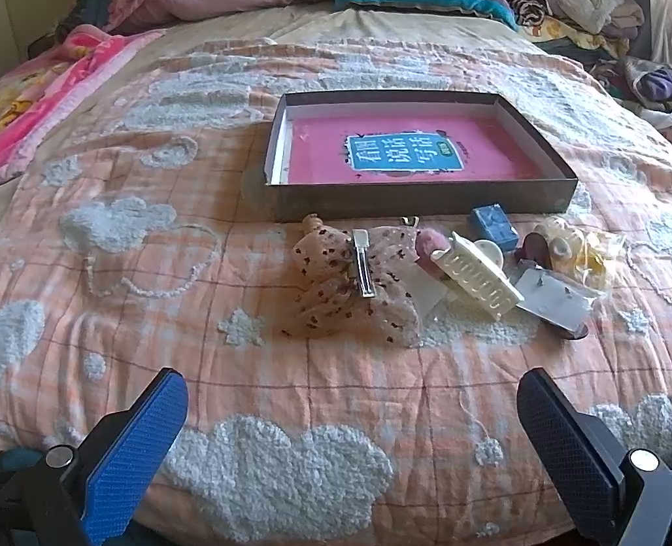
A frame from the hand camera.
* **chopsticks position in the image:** not in the image
* **pixel of the small blue box:** 494,227
* **shallow dark box (x, y):** 546,161
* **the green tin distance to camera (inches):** green tin not visible
